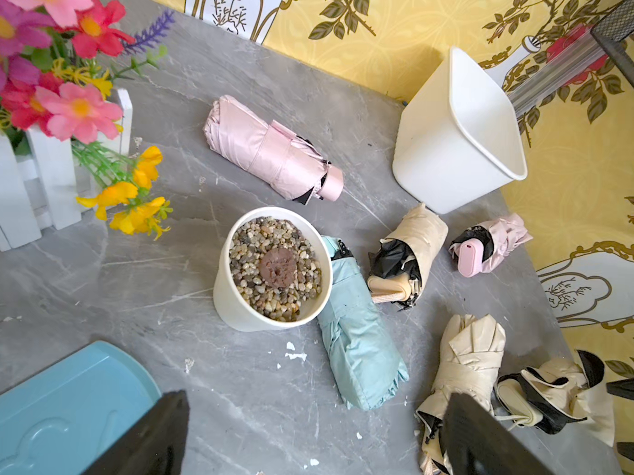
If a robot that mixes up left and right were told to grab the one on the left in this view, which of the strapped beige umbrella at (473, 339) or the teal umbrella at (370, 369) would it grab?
The strapped beige umbrella.
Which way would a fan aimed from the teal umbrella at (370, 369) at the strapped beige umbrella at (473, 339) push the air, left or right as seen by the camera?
Right.
